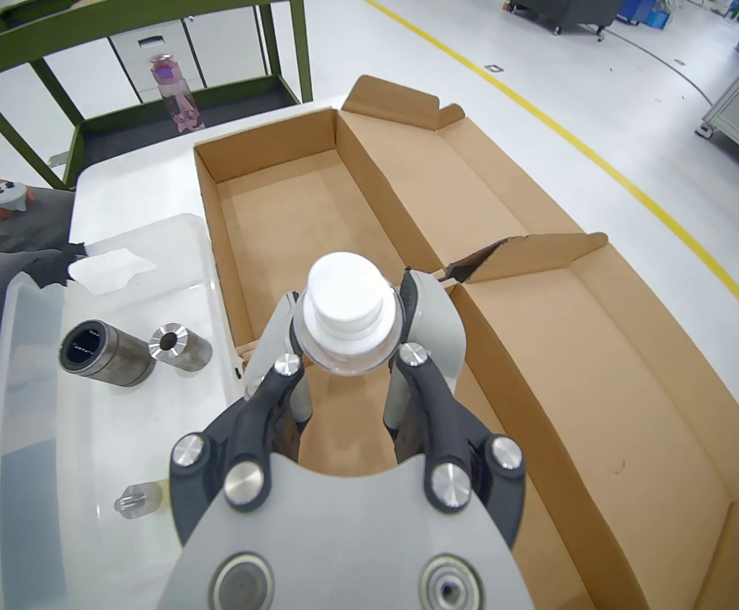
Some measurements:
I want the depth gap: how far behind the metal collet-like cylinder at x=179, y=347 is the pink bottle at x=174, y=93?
Approximately 41.4 cm.
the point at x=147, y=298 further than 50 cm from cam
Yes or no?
No.
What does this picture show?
It shows a robotic gripper holding an object with a white cap over open cardboard boxes, beside a plastic bin of metal parts.
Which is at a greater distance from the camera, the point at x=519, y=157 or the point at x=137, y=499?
The point at x=519, y=157.
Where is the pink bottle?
It is standing on the dark shelf of the green-framed cart.
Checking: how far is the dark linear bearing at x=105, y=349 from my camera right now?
Approximately 23.8 cm.
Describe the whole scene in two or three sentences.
A two-fingered gripper holds a white-capped item above open brown cardboard boxes. To the left is a translucent plastic bin with a few metal parts in it, and behind it stands a green-framed rack or cart. The light-coloured floor has a yellow line running across it.
